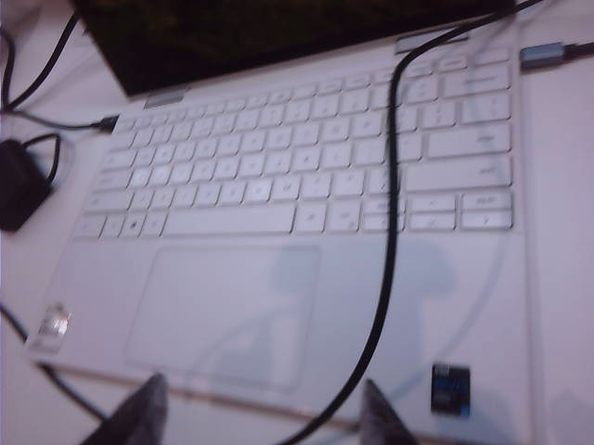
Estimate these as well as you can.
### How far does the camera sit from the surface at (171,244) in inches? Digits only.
10.5

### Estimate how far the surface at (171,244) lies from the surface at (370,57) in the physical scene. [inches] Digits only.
6.7

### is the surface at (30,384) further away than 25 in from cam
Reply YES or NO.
NO

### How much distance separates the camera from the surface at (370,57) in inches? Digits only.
10.3

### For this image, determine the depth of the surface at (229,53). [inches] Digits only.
12.0

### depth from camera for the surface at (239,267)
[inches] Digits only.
9.3

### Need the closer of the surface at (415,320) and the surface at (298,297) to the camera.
surface at (415,320)

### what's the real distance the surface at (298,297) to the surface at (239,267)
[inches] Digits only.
1.7

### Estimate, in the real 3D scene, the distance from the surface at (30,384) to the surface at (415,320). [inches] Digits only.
10.0

